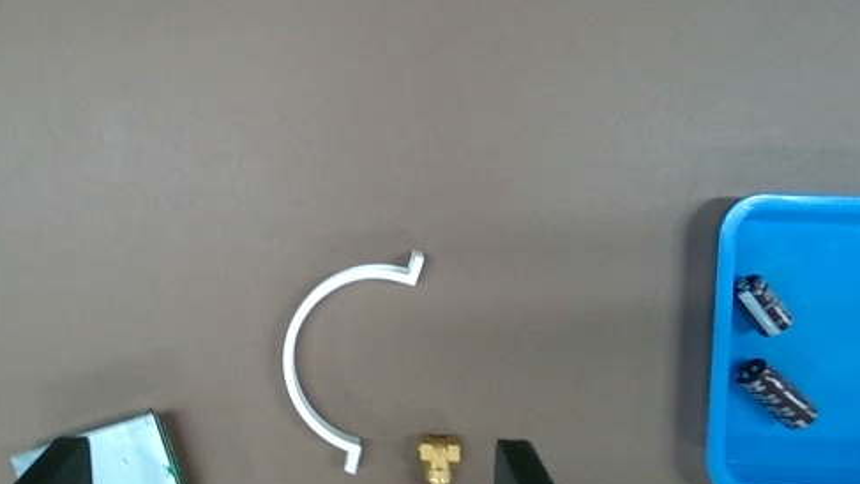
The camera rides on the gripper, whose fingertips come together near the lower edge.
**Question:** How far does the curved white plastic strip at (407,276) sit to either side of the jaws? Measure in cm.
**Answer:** 7.1 centimeters to the right

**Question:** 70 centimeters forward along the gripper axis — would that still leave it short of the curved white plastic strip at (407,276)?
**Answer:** no

